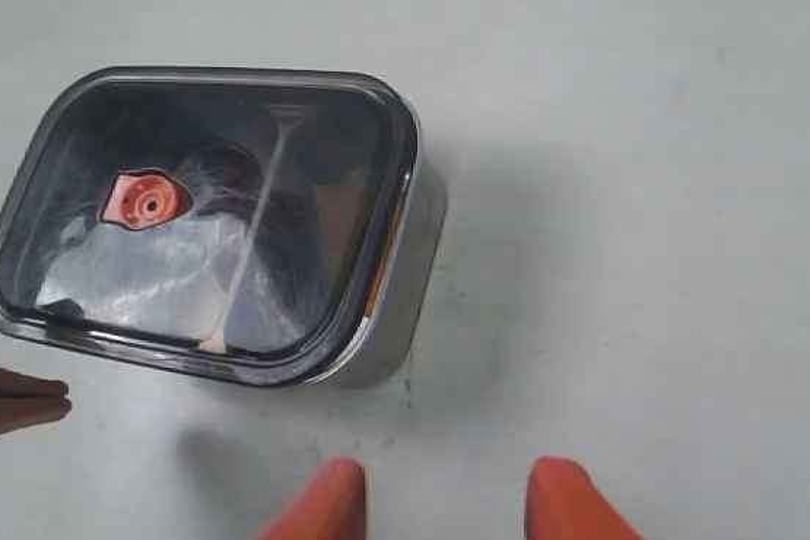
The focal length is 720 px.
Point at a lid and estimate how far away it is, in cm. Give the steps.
Position in the image: (196, 225)
Edges: (173, 368), (227, 71)
Size in the image = sqrt((227 - 173)^2 + (368 - 71)^2) = 302 px
Physical size ≈ 14.3 cm
Distance from the camera = focal length * physical size / size in the image = 720 * 14.3 / 302 = 34.1 cm
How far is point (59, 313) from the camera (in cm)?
33.3
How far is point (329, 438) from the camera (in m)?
0.36
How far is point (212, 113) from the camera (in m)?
0.34
